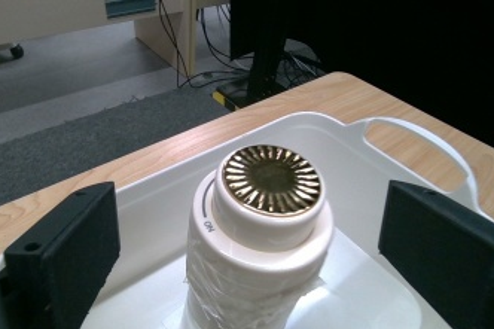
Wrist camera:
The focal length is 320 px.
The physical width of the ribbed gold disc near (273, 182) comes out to 2.7 cm.
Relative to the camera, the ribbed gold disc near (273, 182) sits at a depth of 8.9 cm.
